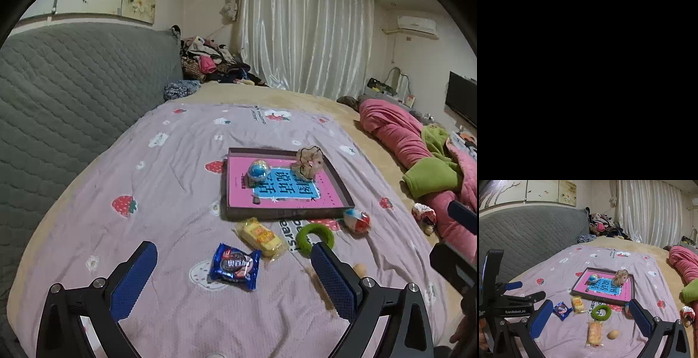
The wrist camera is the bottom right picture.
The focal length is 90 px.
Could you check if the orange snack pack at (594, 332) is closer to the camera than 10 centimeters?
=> no
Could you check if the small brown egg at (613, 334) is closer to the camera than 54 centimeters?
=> yes
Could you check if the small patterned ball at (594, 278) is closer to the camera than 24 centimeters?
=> no
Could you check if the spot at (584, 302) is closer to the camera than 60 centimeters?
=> yes
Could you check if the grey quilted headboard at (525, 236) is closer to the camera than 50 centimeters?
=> no
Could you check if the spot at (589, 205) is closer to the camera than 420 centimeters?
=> yes
